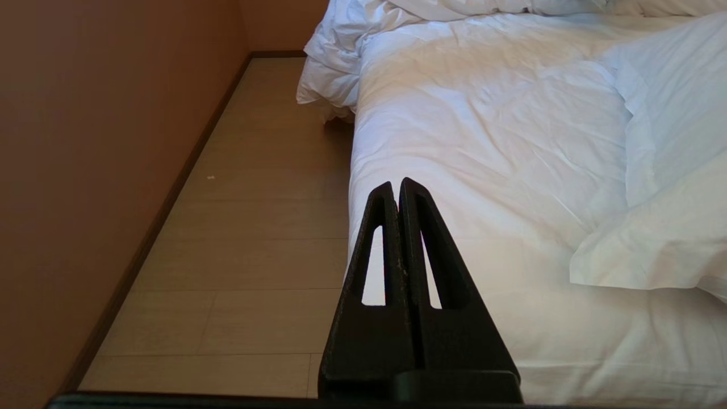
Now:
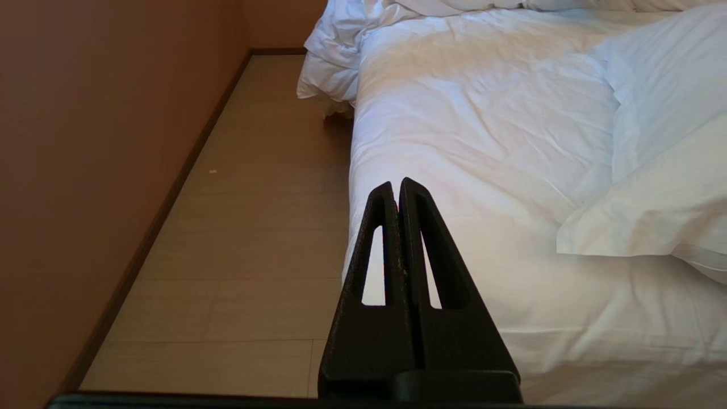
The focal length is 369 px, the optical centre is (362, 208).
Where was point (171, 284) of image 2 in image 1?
[167, 294]
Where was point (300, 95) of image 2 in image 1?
[299, 100]
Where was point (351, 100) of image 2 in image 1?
[351, 106]
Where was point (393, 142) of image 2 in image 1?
[394, 156]
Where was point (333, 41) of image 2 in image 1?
[333, 45]
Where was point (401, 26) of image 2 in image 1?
[404, 31]
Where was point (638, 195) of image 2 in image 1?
[660, 223]
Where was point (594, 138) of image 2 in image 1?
[605, 152]
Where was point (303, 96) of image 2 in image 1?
[302, 102]
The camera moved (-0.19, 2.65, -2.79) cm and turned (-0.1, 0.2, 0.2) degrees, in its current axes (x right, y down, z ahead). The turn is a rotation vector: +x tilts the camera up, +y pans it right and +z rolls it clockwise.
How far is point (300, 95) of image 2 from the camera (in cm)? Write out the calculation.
Same point in image 1: (299, 100)
Lens distortion: small
Corrected for the turn = (299, 100) rotated by (0.1, -0.2, -0.2) degrees = (297, 99)
Parallax in y = 99 − 95 = 4 px, too small to triangulate
Depth ≈ 133.7 cm
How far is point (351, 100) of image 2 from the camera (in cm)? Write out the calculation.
Same point in image 1: (351, 106)
Lens distortion: small
Corrected for the turn = (351, 106) rotated by (0.1, -0.2, -0.2) degrees = (349, 105)
Parallax in y = 105 − 100 = 5 px, too small to triangulate
Depth ≈ 131.0 cm
